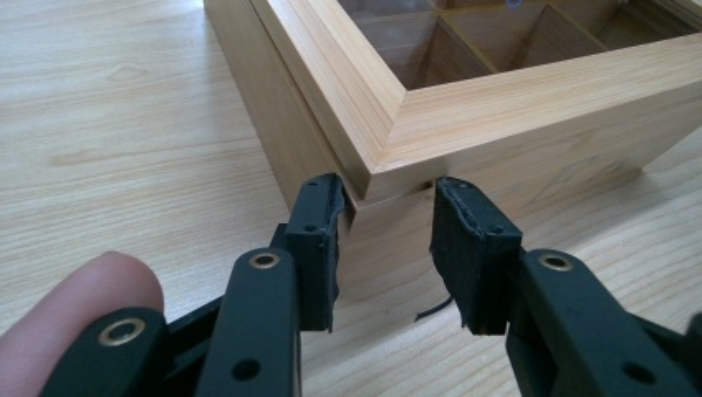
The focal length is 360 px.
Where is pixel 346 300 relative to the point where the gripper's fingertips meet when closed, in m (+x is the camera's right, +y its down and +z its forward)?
(-0.012, 0.038, 0.045)

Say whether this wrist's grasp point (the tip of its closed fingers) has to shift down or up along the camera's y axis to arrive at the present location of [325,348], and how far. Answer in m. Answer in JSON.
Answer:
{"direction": "down", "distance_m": 0.055}

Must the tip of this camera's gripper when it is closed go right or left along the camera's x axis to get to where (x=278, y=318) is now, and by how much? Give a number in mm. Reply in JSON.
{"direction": "left", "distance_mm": 22}

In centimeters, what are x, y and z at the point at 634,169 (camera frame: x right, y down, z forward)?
(18.3, -1.8, 22.7)

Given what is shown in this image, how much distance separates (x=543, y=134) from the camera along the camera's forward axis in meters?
0.104

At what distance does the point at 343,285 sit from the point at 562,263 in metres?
0.101

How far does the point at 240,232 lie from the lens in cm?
16.7

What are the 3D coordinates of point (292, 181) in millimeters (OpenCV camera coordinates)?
(-25, -7, 159)

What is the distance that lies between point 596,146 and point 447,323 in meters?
0.097

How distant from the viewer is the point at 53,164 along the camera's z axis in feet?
0.557

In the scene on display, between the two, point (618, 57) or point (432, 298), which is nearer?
point (618, 57)

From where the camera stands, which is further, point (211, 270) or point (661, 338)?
point (211, 270)

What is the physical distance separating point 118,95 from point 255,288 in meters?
0.194

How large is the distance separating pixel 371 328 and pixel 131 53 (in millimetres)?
216

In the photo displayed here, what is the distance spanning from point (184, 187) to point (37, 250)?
62 millimetres

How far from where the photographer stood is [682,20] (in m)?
0.185

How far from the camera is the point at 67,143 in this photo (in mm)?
177

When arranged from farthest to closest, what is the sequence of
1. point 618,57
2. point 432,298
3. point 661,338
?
1. point 432,298
2. point 618,57
3. point 661,338

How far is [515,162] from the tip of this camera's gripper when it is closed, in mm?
47

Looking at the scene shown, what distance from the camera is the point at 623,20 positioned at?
20.8cm

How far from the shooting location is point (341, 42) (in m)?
0.104

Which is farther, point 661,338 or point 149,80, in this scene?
point 149,80

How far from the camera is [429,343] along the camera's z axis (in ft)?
0.503

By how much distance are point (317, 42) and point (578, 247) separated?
176 millimetres

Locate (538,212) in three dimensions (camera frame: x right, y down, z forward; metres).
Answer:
(0.107, 0.008, 0.201)

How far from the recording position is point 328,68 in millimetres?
97

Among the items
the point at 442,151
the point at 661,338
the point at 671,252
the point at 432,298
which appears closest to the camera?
the point at 661,338
